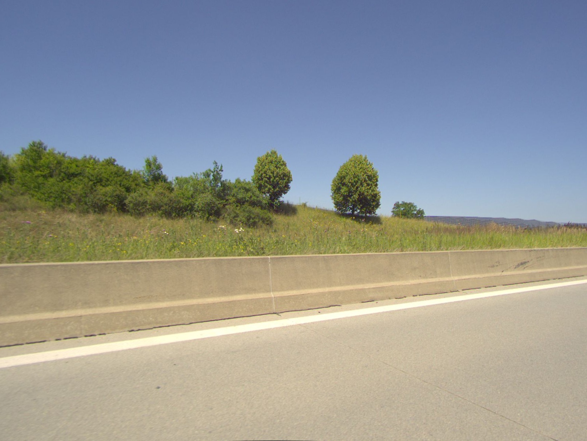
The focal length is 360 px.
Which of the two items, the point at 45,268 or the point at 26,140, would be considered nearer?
the point at 45,268

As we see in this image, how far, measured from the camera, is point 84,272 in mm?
4694

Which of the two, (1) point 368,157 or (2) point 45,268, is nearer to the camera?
(2) point 45,268

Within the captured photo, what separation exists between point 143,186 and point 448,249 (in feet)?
101

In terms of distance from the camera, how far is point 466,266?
9.39 meters

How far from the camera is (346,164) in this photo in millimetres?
44955

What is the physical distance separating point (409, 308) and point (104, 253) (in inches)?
208

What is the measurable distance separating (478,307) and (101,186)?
30.5m

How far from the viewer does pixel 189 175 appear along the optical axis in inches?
1390

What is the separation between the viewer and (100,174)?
1224 inches

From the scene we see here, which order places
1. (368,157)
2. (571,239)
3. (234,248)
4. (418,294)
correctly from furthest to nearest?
(368,157) > (571,239) > (418,294) > (234,248)

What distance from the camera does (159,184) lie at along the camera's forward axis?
109 feet

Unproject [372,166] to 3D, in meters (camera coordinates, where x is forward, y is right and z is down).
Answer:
(46.08, 9.95, -6.55)

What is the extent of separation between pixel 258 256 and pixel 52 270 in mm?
3013

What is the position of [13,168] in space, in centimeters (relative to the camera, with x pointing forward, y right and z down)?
(3057, -2455, -434)

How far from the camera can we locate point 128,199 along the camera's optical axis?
99.6ft

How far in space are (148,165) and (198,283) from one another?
32.2m

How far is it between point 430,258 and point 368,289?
7.20 ft

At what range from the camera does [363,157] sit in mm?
45770

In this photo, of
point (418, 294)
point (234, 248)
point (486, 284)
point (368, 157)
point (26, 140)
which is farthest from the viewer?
point (368, 157)

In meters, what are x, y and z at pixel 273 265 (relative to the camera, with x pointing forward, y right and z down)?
(6.30, -0.35, 0.75)

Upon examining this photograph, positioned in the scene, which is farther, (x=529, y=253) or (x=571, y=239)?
(x=571, y=239)

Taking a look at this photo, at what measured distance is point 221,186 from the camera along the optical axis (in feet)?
120
